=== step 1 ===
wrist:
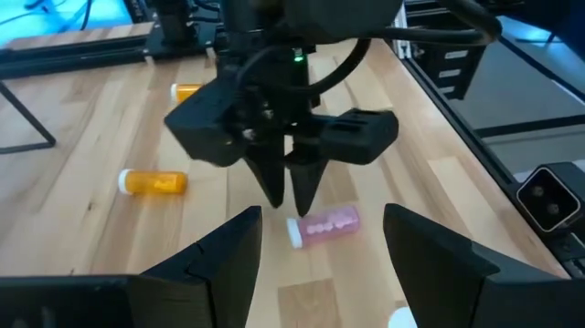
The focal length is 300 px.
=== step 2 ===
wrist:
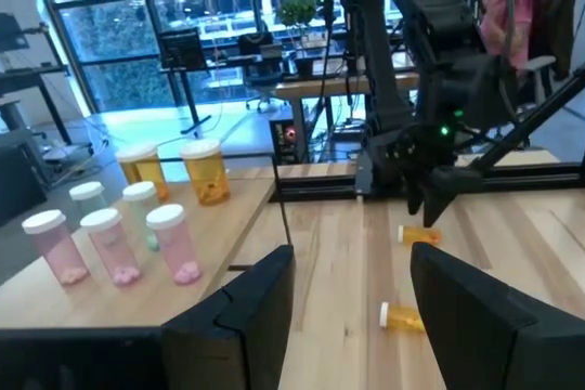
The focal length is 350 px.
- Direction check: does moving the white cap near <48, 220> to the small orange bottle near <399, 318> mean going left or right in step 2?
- Right
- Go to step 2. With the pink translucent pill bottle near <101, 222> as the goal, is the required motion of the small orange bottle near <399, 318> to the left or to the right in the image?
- Left
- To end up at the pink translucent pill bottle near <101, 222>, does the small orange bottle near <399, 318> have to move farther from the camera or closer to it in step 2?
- Closer
